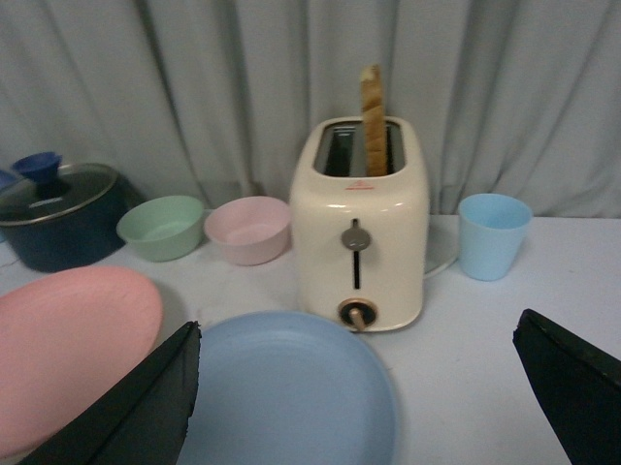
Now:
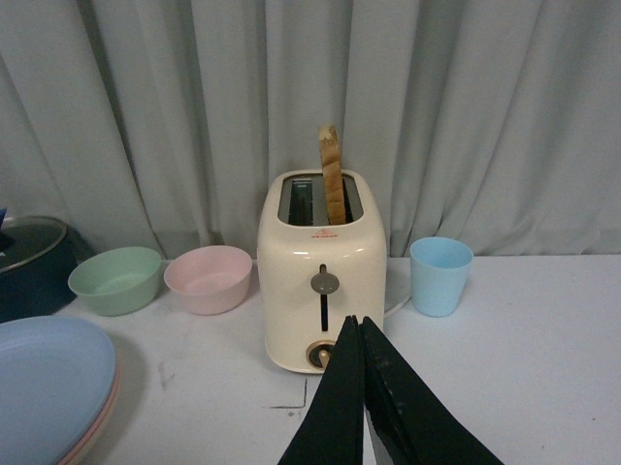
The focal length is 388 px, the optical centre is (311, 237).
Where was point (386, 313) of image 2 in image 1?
[428, 274]
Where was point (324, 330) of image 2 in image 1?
[356, 288]
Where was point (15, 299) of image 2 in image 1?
[71, 242]
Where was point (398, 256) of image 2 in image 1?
[448, 213]
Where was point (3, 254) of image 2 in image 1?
[60, 199]
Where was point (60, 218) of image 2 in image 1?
[111, 166]
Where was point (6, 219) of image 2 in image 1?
[62, 166]
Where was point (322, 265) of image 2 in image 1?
[354, 220]
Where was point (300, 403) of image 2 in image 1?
[330, 357]
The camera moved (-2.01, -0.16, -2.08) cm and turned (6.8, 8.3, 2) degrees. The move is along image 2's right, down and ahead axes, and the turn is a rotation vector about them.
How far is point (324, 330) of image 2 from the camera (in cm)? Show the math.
In image 1: (356, 288)
Lens distortion: small
With the camera's turn undone = (356, 288) rotated by (-6.8, -8.3, -2) degrees = (303, 335)
Shift in x = 303 − 324 = -21 px
Pixels from centre = 303 − 311 = -8 px
Depth = (focal length × move right − pixels from centre × move ahead) / shift = (388 × (-2.01) − (-8) × (-2.08)) / (-21) = (-779.88 − 16.64) / (-21) = -796.52 / (-21) = 37.9 cm
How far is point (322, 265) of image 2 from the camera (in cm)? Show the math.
In image 1: (354, 220)
Lens distortion: small
With the camera's turn undone = (354, 220) rotated by (-6.8, -8.3, -2) degrees = (298, 266)
Shift in x = 298 − 322 = -24 px
Pixels from centre = 298 − 311 = -13 px
Depth = (focal length × move right − pixels from centre × move ahead) / shift = (388 × (-2.01) − (-13) × (-2.08)) / (-24) = (-779.88 − 27.04) / (-24) = -806.92 / (-24) = 33.6 cm
